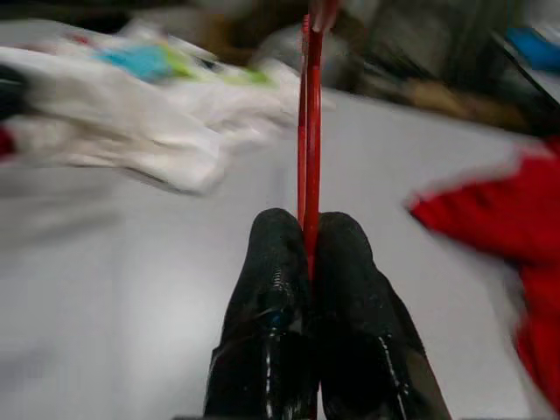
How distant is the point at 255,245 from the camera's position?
0.08 meters

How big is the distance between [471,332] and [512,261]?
119 millimetres

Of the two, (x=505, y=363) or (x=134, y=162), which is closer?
(x=505, y=363)

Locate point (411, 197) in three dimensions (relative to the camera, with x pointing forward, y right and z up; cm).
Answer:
(42.5, 15.8, 1.1)

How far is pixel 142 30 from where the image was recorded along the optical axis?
0.46 meters

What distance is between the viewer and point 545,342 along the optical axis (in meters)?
0.26

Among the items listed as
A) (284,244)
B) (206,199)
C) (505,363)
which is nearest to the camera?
(284,244)

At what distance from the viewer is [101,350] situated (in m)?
0.22

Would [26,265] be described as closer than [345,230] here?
No

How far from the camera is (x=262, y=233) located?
7.9cm

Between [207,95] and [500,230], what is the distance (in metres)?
0.38

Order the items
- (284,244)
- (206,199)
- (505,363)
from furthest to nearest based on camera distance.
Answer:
(206,199) > (505,363) > (284,244)

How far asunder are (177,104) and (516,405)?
16.94 inches

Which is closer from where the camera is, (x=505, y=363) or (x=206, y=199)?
(x=505, y=363)

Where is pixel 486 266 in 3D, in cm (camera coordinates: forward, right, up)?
(34.1, 20.0, -5.8)

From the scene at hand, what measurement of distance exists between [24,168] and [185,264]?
21.0 cm

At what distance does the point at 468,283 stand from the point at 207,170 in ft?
0.93

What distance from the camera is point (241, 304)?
0.206ft

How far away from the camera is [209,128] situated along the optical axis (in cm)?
46.7

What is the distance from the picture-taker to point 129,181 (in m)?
0.36

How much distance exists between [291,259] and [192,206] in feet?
0.95

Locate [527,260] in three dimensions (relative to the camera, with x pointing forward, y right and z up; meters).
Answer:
(0.328, 0.229, -0.050)

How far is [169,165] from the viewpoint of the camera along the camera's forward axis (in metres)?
0.39
